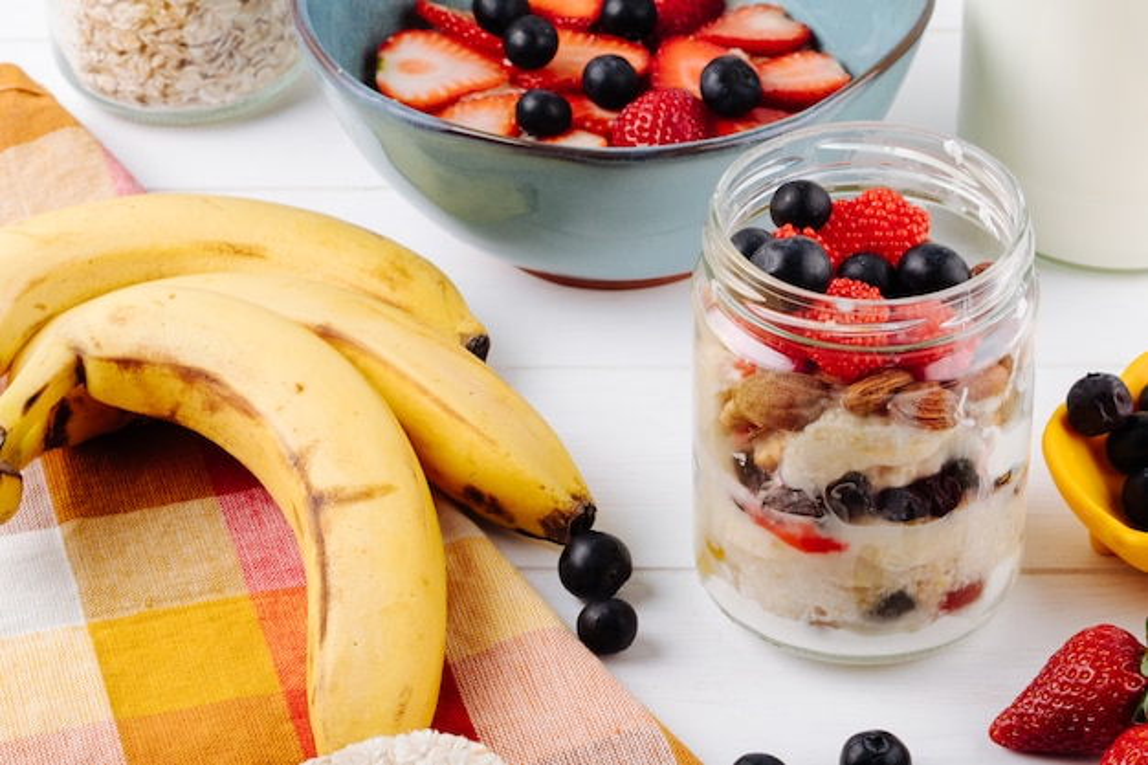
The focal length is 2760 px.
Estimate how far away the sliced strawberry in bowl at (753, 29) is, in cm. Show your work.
Endpoints: (697, 33), (812, 33)
Physical size ≈ 3.4 cm
Apparent size = 812 - 697 = 115 px
Distance from the camera = focal length * physical size / apparent size = 2760 * 3.4 / 115 = 81.6 cm
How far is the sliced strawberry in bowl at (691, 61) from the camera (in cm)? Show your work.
Endpoints: (652, 85), (729, 52)
Physical size ≈ 2.5 cm
Apparent size = sqrt((729 - 652)^2 + (85 - 52)^2) = 84 px
Distance from the camera = focal length * physical size / apparent size = 2760 * 2.5 / 84 = 82.1 cm
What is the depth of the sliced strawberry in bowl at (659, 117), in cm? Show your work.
Endpoints: (611, 126), (707, 119)
Physical size ≈ 2.7 cm
Apparent size = sqrt((707 - 611)^2 + (126 - 119)^2) = 96 px
Distance from the camera = focal length * physical size / apparent size = 2760 * 2.7 / 96 = 77.6 cm
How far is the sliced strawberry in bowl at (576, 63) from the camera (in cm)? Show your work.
Endpoints: (517, 69), (647, 73)
Physical size ≈ 3.8 cm
Apparent size = sqrt((647 - 517)^2 + (73 - 69)^2) = 130 px
Distance from the camera = focal length * physical size / apparent size = 2760 * 3.8 / 130 = 80.7 cm
